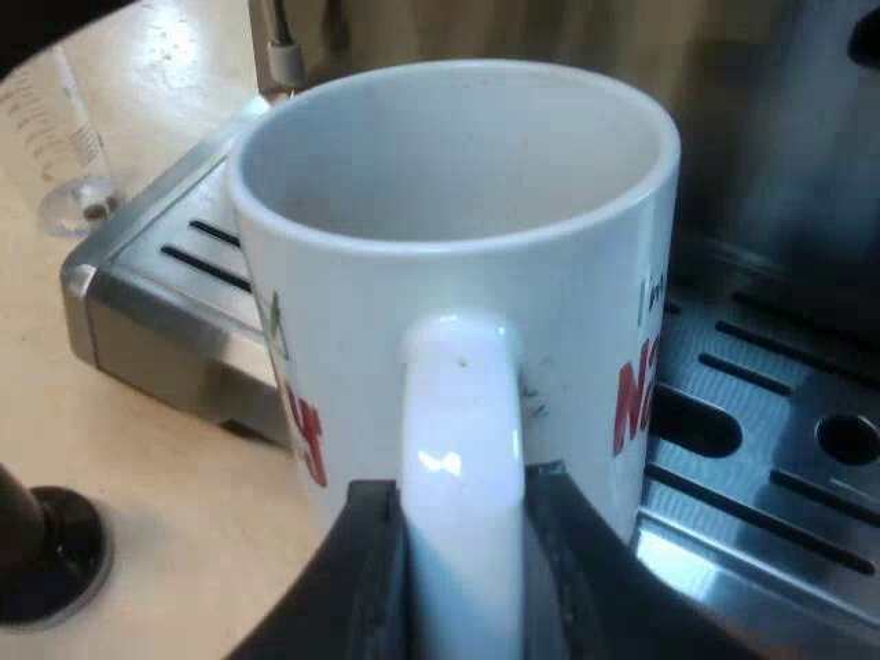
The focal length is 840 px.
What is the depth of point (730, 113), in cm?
26.3
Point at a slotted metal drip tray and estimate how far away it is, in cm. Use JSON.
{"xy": [770, 399], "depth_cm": 26.4}
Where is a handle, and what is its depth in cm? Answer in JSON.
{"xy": [461, 439], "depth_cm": 10.7}
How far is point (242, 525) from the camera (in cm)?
30.1
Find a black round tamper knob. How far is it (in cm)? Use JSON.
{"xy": [35, 542], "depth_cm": 27.2}
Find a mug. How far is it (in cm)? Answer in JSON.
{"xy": [453, 206], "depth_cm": 19.5}
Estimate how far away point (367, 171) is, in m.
0.185
